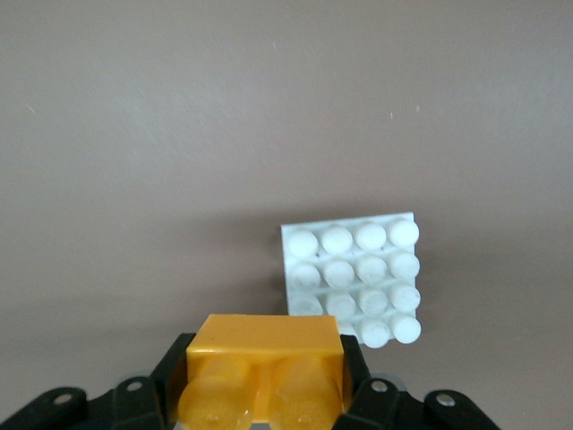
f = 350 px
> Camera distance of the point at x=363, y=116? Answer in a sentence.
The distance between the camera and the point at x=363, y=116 comes out to 32.2 centimeters.
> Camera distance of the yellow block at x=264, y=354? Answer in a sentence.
The distance between the camera and the yellow block at x=264, y=354 comes out to 13.4 centimeters.
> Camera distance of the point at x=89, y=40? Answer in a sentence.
The distance between the camera and the point at x=89, y=40 comes out to 28.6 centimeters.
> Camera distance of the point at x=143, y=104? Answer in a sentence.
The distance between the camera and the point at x=143, y=104 comes out to 29.8 centimeters.
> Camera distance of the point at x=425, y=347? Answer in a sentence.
The distance between the camera and the point at x=425, y=347 comes out to 36.6 centimeters.
